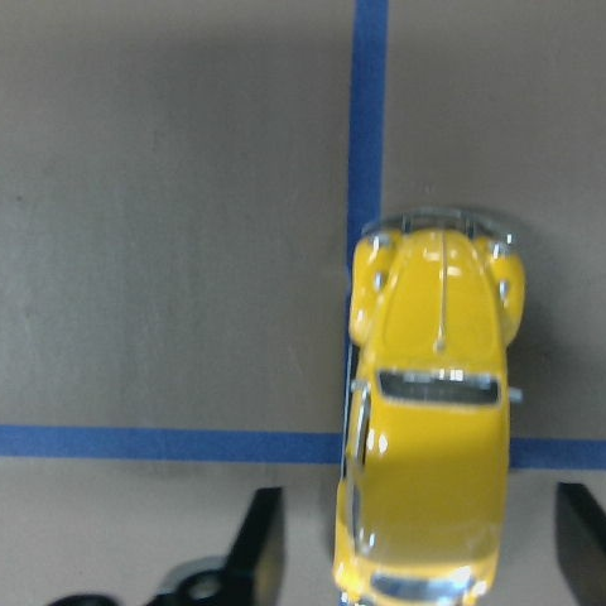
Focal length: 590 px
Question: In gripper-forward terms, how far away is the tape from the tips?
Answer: about 27 millimeters

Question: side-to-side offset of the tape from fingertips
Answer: 13 millimeters left

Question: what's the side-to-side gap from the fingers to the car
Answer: 2 millimeters right

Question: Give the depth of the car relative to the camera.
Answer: about 140 millimeters

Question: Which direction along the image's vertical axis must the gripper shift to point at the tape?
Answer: up

